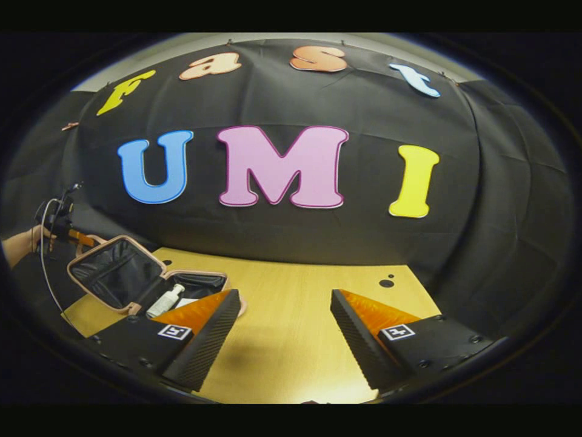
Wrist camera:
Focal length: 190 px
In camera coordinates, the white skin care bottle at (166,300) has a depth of thirty-five centimetres.
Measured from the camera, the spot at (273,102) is forty centimetres away.
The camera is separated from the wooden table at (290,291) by fifty centimetres.
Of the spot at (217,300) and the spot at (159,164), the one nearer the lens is the spot at (217,300).
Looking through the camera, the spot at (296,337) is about thirty-four centimetres away.
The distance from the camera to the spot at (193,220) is fifty-seven centimetres.
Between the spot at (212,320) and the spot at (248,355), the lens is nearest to the spot at (212,320).
